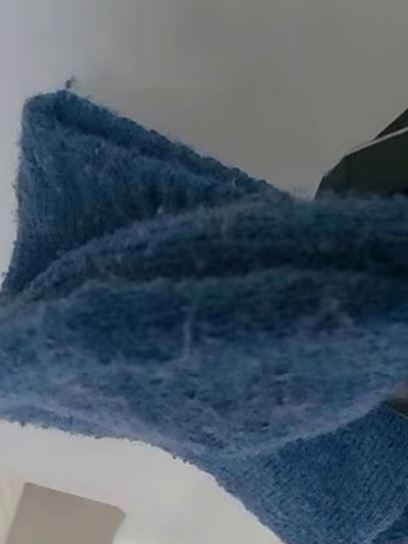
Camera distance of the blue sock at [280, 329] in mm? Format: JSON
{"estimate_mm": 59}
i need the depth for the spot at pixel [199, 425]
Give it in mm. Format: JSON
{"estimate_mm": 71}
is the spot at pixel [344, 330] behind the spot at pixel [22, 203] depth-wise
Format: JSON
{"estimate": false}
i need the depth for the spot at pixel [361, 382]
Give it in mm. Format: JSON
{"estimate_mm": 63}
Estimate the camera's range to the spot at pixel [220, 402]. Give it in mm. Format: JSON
{"estimate_mm": 66}
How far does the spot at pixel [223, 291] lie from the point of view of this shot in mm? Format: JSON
{"estimate_mm": 61}
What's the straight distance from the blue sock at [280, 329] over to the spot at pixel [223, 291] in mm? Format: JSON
{"estimate_mm": 6}
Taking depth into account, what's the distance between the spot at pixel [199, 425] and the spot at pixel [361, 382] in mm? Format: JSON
{"estimate_mm": 18}
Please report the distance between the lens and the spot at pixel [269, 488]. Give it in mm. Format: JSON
{"estimate_mm": 107}
